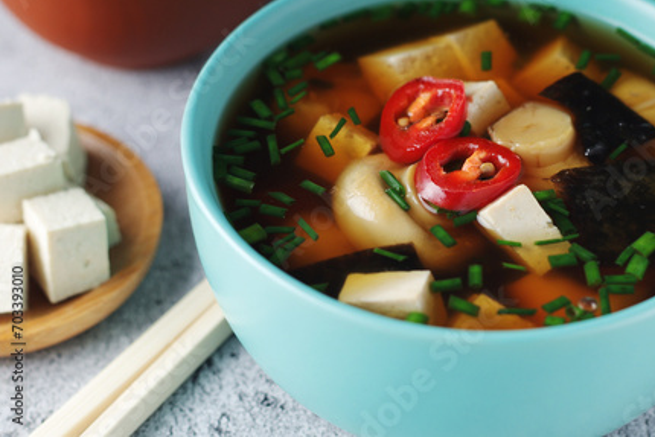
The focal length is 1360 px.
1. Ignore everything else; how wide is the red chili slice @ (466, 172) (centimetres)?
1.7
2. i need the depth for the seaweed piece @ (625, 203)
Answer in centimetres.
31.9
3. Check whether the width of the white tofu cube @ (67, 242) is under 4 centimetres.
Yep.
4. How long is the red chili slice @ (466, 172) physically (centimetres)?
2.4
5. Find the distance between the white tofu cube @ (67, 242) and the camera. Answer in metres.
0.341
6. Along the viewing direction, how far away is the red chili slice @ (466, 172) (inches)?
12.4
